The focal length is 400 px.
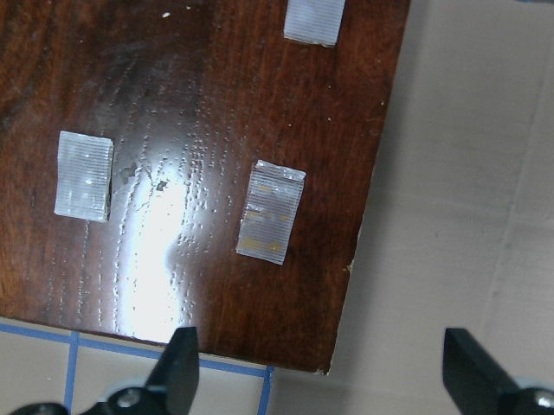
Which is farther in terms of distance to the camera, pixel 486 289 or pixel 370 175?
pixel 486 289

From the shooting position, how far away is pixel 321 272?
0.832ft

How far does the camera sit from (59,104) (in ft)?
0.80

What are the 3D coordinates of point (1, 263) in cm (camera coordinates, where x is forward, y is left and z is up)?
(25.5, 17.7, -3.5)

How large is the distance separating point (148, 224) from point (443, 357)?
18.2 centimetres

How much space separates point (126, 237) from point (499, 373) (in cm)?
21.2

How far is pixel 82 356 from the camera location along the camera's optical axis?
47.8cm

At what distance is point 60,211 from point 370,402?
0.41 metres

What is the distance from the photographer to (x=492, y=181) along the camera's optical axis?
449mm

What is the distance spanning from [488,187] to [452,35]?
0.17m

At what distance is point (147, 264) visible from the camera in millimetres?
254

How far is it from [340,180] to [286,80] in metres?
0.07

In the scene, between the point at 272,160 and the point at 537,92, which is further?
the point at 537,92

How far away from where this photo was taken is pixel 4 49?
23.9 centimetres

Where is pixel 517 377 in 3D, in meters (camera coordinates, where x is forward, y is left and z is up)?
(0.477, -0.284, -0.202)

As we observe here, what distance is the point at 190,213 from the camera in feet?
0.82

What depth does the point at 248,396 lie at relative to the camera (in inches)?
19.01

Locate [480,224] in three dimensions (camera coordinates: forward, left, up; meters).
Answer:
(0.455, -0.228, -0.017)

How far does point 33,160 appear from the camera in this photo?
0.25 m

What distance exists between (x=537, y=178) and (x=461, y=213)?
9.2cm
